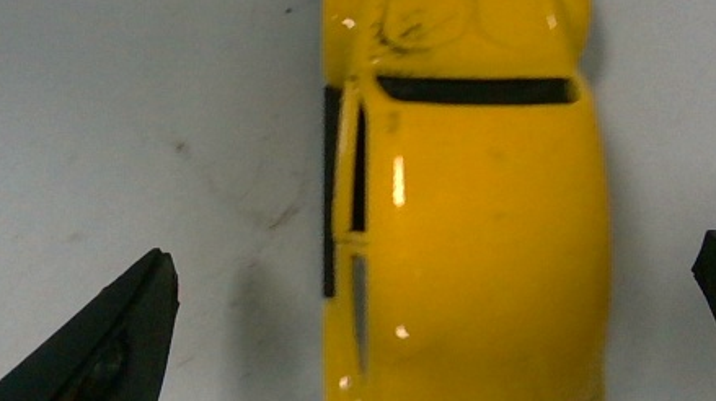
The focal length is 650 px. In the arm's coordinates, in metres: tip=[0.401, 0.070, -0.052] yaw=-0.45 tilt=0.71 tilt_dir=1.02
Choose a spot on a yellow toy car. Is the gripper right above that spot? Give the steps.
Yellow toy car: pixel (464, 217)
Going straight down, the gripper lands at: (408, 254)
Error right in the image ≈ 0.004 m
Error up in the image ≈ 0.005 m
Image right, in the arm's axes = (cos(yaw), sin(yaw)) = (cos(-0.45), sin(-0.45)) = (0.900, -0.435)
Image up, in the arm's axes = (-sin(yaw), cos(yaw)) = (0.435, 0.900)
Move = error right × image right + error up × image up = 0.004 × (0.900, -0.435) + 0.005 × (0.435, 0.900) = (0.006, 0.003) m
Goal = tip + move = (0.401, 0.070) + (0.006, 0.003) = (0.407, 0.073) m
Distance to move = √(0.006² + 0.003²) = 0.007 m
Lined up (within 0.02 m)? 0.007 < 0.02, so yes
